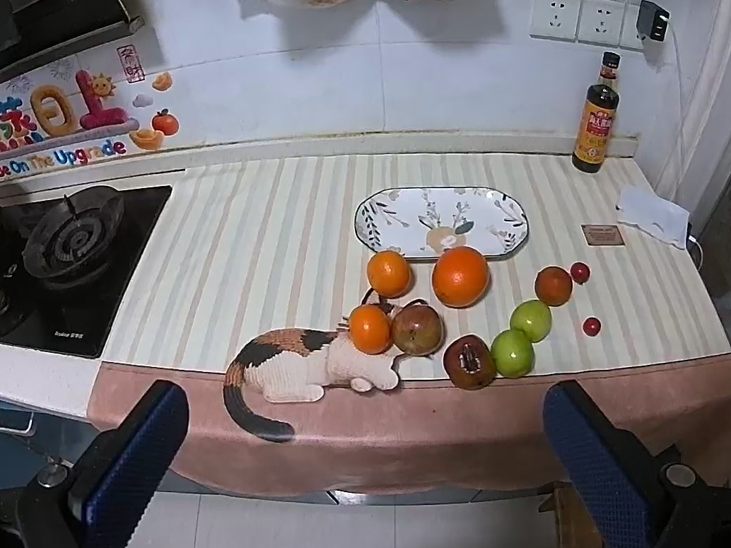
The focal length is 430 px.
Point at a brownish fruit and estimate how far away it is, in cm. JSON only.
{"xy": [468, 361], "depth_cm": 48.5}
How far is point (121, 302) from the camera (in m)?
0.646
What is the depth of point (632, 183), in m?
0.750
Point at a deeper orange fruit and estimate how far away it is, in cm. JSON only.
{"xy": [460, 275], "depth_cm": 56.5}
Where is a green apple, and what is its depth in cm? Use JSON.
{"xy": [511, 351], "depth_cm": 49.6}
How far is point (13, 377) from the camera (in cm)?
55.3
